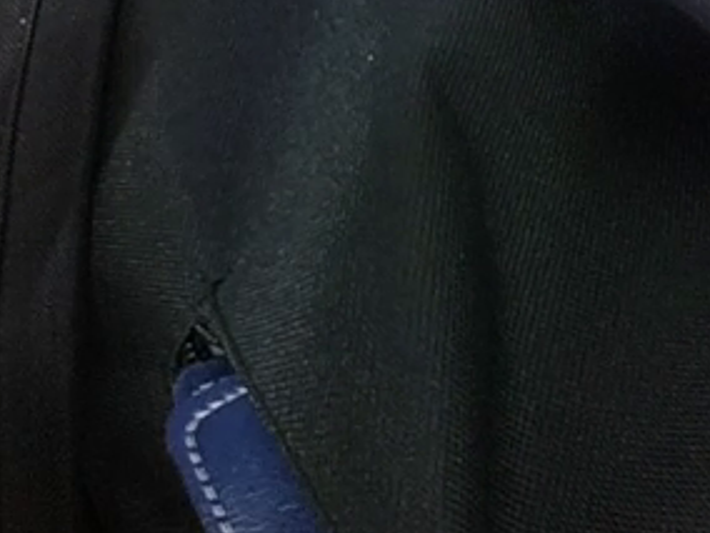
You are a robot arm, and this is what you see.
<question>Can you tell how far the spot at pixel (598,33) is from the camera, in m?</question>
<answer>approximately 0.141 m</answer>
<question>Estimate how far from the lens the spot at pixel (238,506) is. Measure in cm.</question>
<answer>approximately 12.1 cm</answer>
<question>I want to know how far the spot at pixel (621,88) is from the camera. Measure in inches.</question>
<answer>approximately 5.4 in</answer>
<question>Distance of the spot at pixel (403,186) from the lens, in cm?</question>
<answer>approximately 13.9 cm</answer>
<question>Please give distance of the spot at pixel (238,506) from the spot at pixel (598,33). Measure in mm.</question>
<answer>approximately 97 mm</answer>
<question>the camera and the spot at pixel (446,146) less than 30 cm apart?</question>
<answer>yes</answer>
